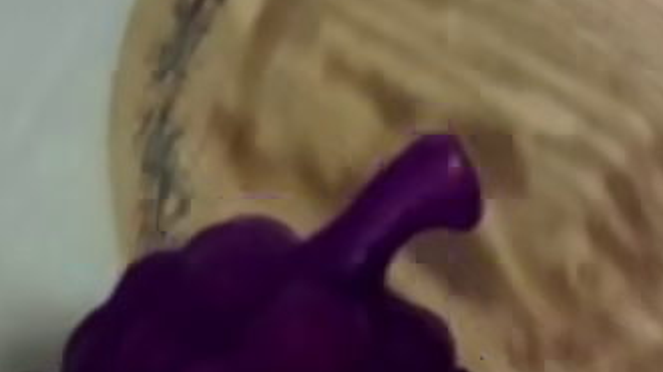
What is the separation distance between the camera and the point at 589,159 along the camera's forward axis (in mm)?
304

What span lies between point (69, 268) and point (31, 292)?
2.3 centimetres

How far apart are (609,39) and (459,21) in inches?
2.52

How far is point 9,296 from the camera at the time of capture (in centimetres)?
33.1

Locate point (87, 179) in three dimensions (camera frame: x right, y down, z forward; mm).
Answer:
(-107, -3, 331)

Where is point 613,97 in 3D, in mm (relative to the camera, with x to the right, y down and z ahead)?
(116, -36, 303)

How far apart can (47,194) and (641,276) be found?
0.852 feet

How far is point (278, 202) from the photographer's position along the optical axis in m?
0.315

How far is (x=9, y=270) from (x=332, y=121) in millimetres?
161

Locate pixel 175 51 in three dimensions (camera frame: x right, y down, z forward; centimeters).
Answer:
(-6.6, -5.7, 32.3)

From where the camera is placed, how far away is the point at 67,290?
329 millimetres

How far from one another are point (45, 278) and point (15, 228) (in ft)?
0.091

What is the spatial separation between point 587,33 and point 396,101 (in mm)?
85

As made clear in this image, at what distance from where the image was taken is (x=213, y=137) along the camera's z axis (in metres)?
0.319

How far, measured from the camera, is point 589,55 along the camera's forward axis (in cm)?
30.4

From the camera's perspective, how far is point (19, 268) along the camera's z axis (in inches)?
13.06

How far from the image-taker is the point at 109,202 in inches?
12.94

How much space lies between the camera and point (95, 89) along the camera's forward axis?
332mm
